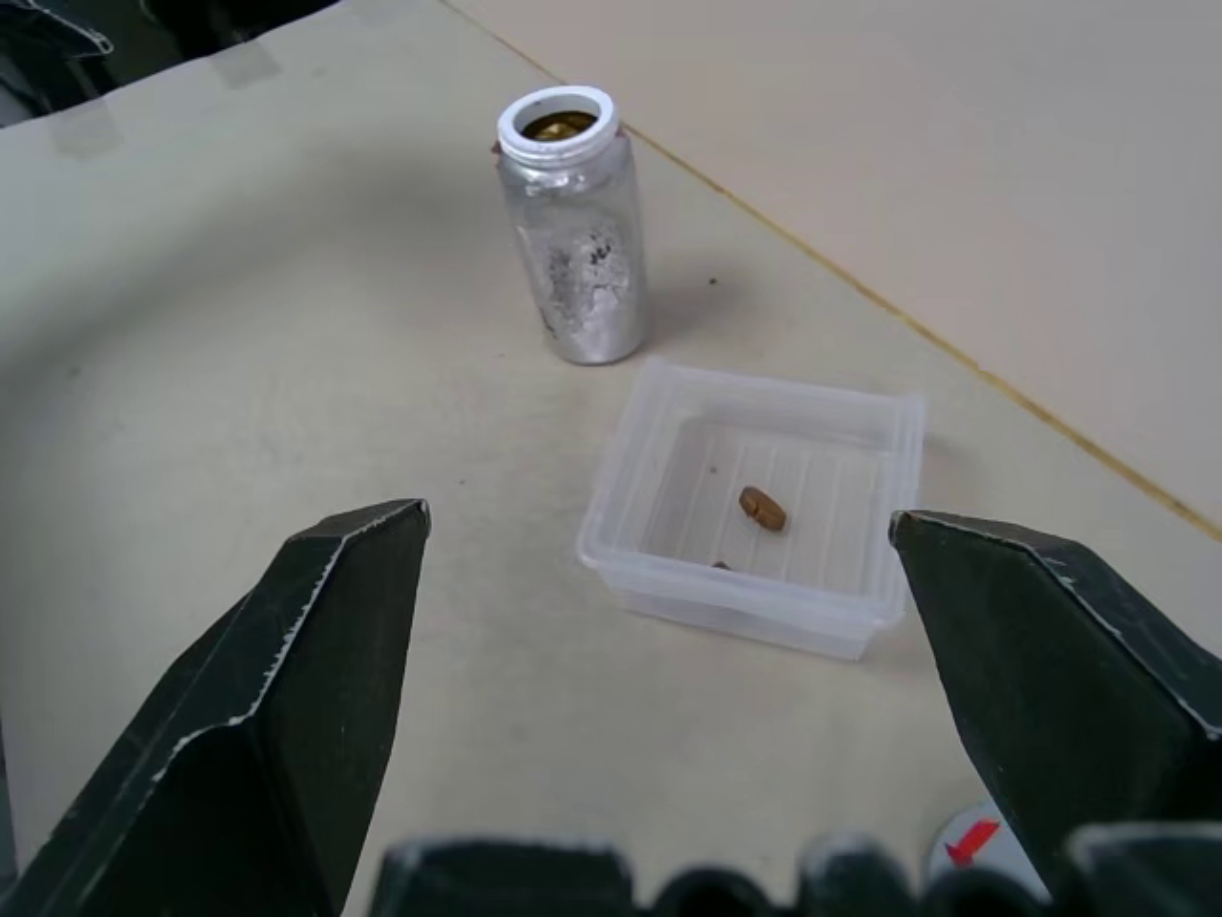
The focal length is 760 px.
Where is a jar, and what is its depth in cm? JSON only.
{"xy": [566, 167], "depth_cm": 27.2}
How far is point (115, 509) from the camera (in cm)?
33.3
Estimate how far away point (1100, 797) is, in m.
0.07
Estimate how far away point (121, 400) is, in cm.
37.4
